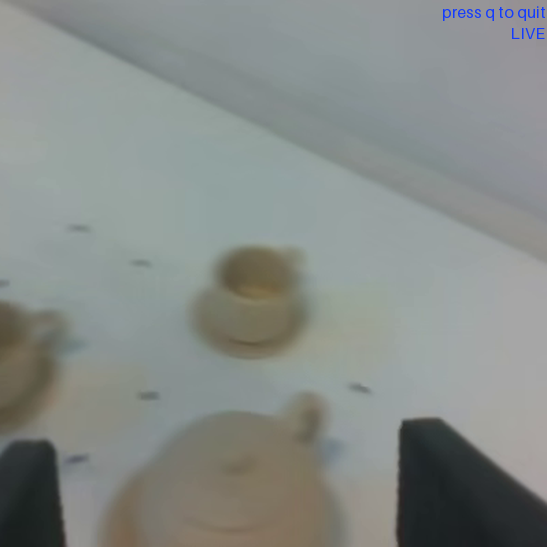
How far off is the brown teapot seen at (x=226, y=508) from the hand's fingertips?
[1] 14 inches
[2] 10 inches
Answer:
2
